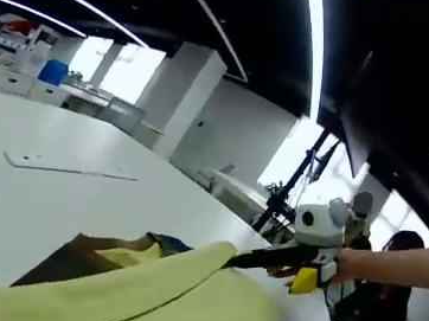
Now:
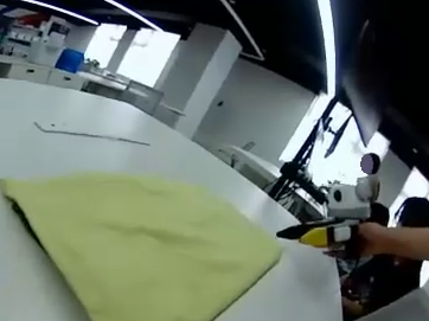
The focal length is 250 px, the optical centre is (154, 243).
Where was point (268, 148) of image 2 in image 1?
[247, 171]
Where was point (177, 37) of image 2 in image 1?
[162, 54]
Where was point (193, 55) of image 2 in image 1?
[177, 73]
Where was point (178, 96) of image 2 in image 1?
[159, 115]
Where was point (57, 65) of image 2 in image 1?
[40, 76]
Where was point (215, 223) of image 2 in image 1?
[217, 294]
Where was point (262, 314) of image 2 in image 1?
out of view
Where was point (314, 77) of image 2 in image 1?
[297, 100]
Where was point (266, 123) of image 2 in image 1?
[245, 146]
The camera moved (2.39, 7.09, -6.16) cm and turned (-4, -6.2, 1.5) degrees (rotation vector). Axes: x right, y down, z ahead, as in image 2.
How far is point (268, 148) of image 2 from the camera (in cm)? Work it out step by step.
Match in image 1: (247, 171)
Lens distortion: too large to triangulate
Depth by eye ≈ 444.8 cm
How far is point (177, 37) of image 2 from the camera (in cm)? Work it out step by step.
Match in image 1: (162, 54)
Lens distortion: too large to triangulate
Depth by eye ≈ 426.5 cm
